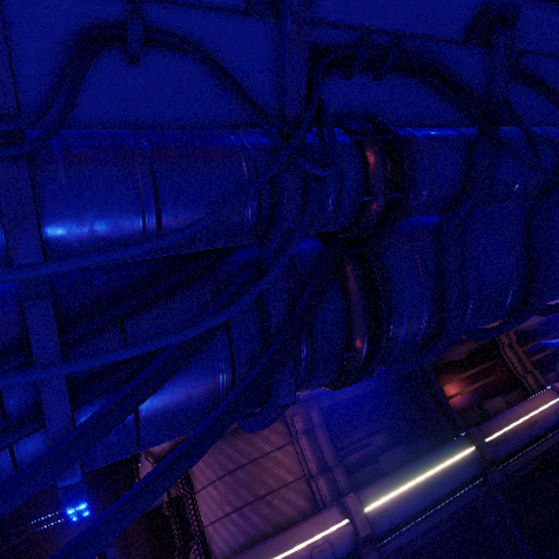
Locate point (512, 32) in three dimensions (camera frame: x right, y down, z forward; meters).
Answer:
(1.90, -2.01, 3.23)

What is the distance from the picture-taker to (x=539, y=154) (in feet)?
11.1

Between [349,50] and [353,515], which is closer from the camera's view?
[349,50]

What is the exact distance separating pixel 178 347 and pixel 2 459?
1.23m

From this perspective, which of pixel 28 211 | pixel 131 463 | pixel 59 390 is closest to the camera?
pixel 28 211

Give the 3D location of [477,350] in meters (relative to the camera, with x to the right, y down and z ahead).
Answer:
(8.45, 2.97, 18.22)

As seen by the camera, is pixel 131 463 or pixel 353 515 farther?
pixel 131 463

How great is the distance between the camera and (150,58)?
2807 mm

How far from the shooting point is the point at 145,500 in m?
2.63

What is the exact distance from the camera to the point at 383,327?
13.4 feet

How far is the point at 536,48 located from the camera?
3832 mm

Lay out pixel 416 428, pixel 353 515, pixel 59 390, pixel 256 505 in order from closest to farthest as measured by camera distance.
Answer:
pixel 59 390
pixel 353 515
pixel 256 505
pixel 416 428

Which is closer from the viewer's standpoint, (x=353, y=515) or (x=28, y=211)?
(x=28, y=211)

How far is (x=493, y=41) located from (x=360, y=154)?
149 cm

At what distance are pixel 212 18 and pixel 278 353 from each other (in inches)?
89.8

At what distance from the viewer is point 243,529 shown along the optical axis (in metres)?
13.5

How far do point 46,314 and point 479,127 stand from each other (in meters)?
3.46

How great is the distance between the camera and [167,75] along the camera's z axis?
9.67 feet

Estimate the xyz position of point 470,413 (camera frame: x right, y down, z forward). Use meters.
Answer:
(7.27, 5.03, 16.45)

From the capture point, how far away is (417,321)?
4397 mm

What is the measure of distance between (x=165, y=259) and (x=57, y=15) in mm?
1772

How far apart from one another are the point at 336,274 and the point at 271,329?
863 millimetres

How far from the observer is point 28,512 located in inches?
900
